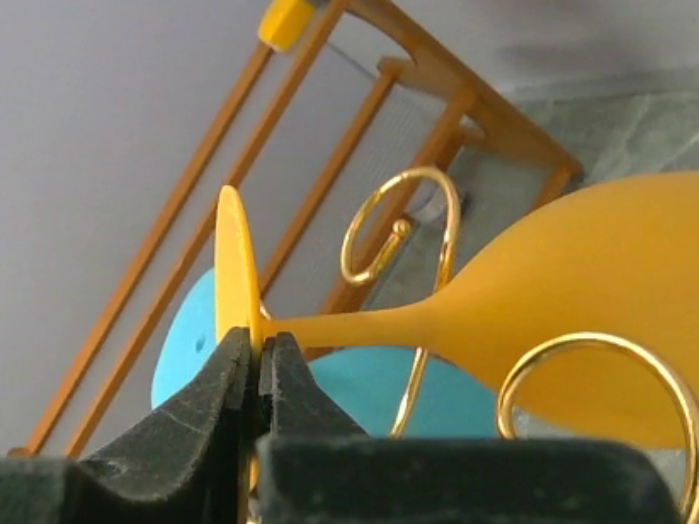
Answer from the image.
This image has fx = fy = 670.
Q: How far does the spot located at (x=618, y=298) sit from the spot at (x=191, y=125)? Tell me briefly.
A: About 66.5cm, straight-line.
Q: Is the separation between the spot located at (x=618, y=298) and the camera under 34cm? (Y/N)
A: Y
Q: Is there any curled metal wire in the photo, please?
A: Yes, there is shiny curled metal wire in the photo.
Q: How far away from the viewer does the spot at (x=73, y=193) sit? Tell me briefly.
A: Approximately 70.2cm.
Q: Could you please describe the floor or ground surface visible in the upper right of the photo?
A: It is a greyish surface with a mottled, stone-like look.
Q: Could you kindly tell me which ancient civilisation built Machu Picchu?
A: The Inca
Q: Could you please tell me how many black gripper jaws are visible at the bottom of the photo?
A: Two jaws
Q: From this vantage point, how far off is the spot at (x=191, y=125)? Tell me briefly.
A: It's 76.2cm away.
